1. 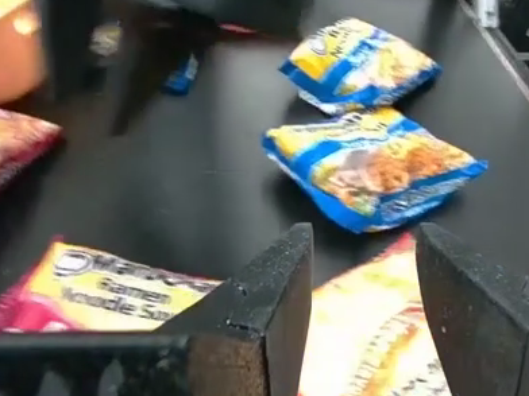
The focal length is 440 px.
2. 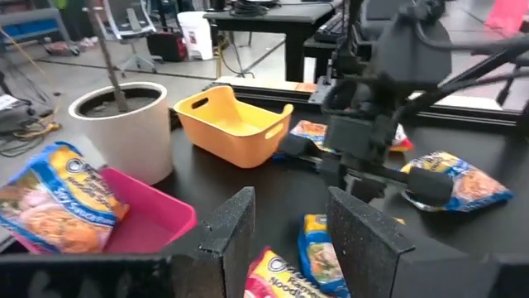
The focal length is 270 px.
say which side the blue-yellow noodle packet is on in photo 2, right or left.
left
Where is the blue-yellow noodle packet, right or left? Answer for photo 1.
right
